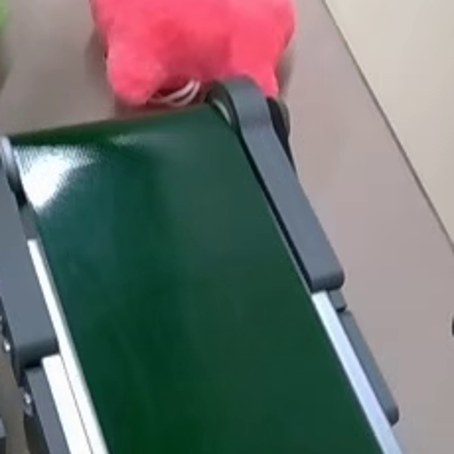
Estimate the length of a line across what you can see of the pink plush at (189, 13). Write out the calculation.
True size ≈ 8.8 cm
Opposite edges: (94, 22), (292, 5)
Apparent size = sqrt((292 - 94)^2 + (22 - 5)^2) = 199 px
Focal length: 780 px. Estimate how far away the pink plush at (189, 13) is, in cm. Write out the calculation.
Depth = focal length * true size / apparent size = 780 * 8.8 / 199 = 34.5 cm
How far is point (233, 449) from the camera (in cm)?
21.4
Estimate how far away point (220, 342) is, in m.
0.229
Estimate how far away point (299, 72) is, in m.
0.375
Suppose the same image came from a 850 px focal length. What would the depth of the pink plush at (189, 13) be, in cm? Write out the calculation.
Depth = focal length * true size / apparent size = 850 * 8.8 / 199 = 37.6 cm
